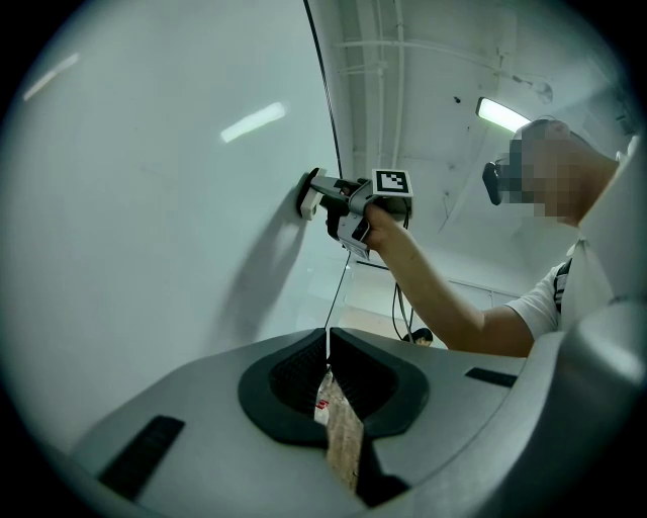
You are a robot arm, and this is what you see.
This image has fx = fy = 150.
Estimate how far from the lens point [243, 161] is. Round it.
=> ~7 inches
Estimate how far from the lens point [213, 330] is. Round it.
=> ~7 inches
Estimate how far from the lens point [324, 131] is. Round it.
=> ~13 inches
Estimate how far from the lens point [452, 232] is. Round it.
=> ~86 inches
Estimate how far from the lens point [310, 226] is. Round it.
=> ~15 inches
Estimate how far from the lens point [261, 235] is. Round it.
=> ~9 inches
